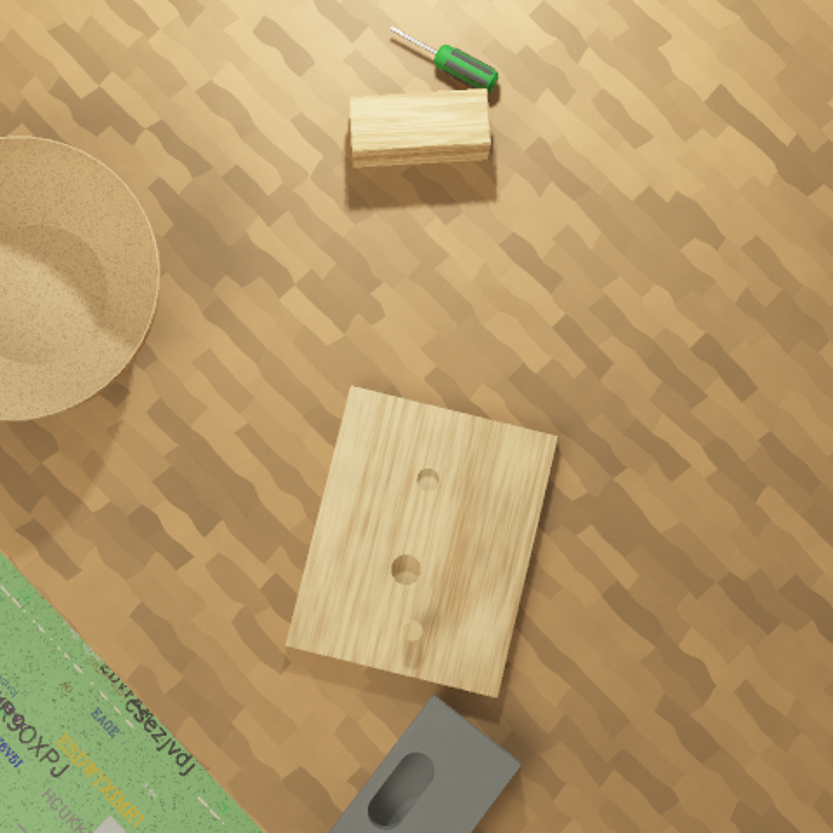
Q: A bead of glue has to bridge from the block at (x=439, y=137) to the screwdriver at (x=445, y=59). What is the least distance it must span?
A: 7 millimetres
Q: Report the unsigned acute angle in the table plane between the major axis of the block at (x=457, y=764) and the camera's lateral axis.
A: 52 deg
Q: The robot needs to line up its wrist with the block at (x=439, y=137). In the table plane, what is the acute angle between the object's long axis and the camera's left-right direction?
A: 4 deg
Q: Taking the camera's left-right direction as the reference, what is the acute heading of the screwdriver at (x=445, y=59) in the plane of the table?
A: 29 deg
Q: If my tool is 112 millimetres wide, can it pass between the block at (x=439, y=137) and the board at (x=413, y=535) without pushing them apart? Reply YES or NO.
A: YES
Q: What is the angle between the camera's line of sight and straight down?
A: 7 deg
